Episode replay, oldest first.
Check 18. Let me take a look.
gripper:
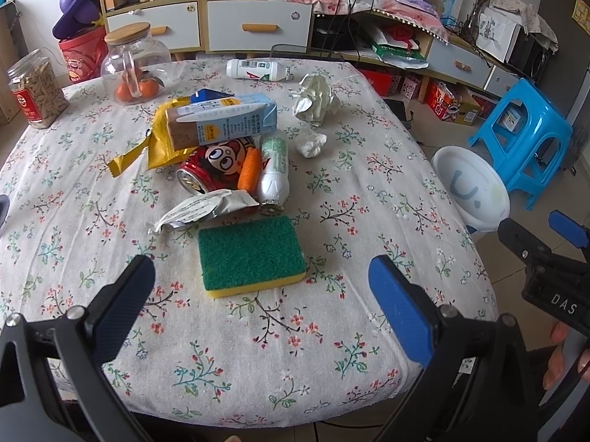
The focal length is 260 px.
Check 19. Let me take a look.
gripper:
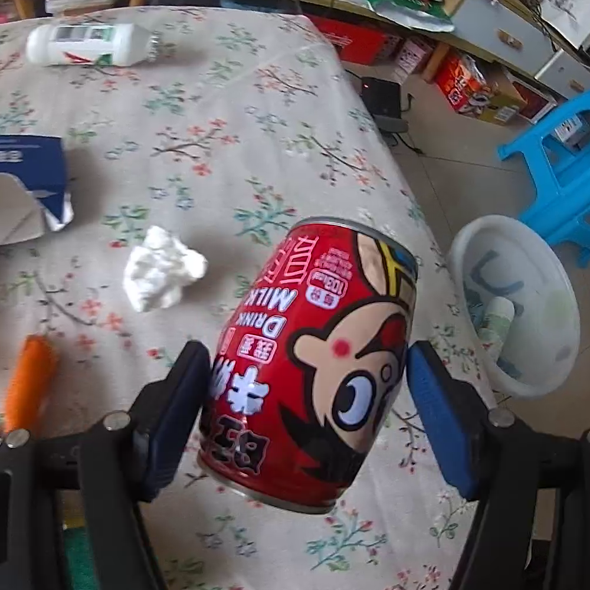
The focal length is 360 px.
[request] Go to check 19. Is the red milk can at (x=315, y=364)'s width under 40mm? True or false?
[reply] false
